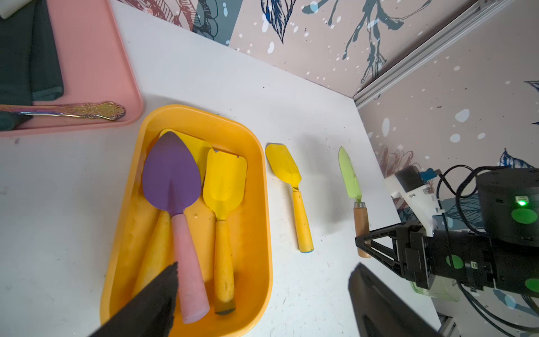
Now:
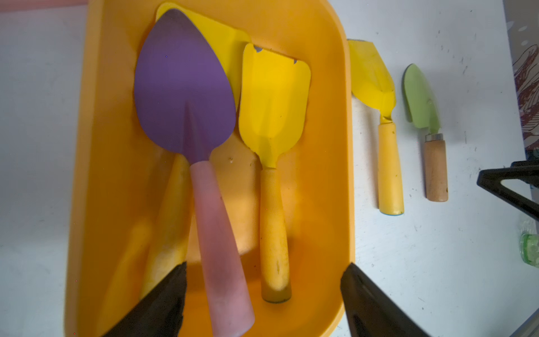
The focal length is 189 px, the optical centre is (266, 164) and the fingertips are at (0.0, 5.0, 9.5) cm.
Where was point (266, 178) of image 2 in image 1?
[219, 226]
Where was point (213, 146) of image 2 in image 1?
[186, 206]
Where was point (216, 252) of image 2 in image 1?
[187, 266]
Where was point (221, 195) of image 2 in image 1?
[190, 234]
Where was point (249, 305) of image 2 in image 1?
[206, 298]
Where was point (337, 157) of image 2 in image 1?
[261, 210]
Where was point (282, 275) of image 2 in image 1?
[229, 292]
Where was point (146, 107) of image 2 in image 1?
[148, 183]
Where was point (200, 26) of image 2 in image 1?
[183, 139]
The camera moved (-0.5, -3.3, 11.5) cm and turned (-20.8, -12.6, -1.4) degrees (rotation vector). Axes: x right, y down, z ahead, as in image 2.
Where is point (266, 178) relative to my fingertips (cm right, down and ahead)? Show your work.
Same point in image 1: (219, 226)
Lens distortion: small, but non-square pixels can throw off triangulation
Depth ≈ 17.1 cm
Right of the camera = (x - centre x) * depth / focal length = (266 - 266) * 17.1 / 189 = 0.0 cm
Down from the camera = (y - centre y) * depth / focal length = (178 - 164) * 17.1 / 189 = 1.3 cm
From the fingertips = (right, down, depth) - fingertips = (0.0, 1.3, 17.1) - (0.0, 5.0, 9.5) = (0.0, -3.7, 7.6) cm
Between the fingers? no
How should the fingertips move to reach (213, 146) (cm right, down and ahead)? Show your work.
Same point in image 1: (186, 206)
Lens distortion: small
Corrected for the turn = (186, 206) rotated by (20.8, 12.6, 1.4) degrees = (232, 134)
Parallax in x = 232 - 213 = 19 px
Pixels from centre = 232 - 266 = -34 px
Depth = (focal length * move right - pixels from centre * move ahead) / parallax = (189 * (-0.5) - (-34) * 11.5) / 19 = (-94.5 - (-391)) / 19 = 296.5 / 19 = 15.6 cm
Right of the camera = (x - centre x) * depth / focal length = (213 - 266) * 15.6 / 189 = -4.4 cm
Down from the camera = (y - centre y) * depth / focal length = (146 - 164) * 15.6 / 189 = -1.5 cm
From the fingertips = (right, down, depth) - fingertips = (-4.4, -1.5, 15.6) - (0.0, 5.0, 9.5) = (-4.4, -6.5, 6.1) cm
Between the fingers? no
